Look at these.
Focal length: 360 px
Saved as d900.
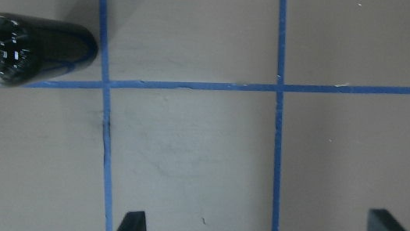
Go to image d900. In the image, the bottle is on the left.
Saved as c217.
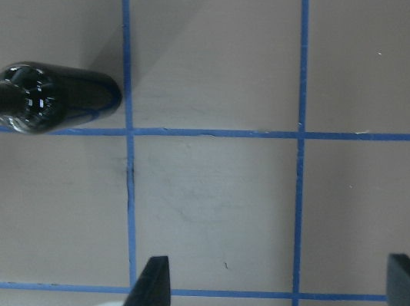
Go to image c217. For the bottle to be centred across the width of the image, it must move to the right.
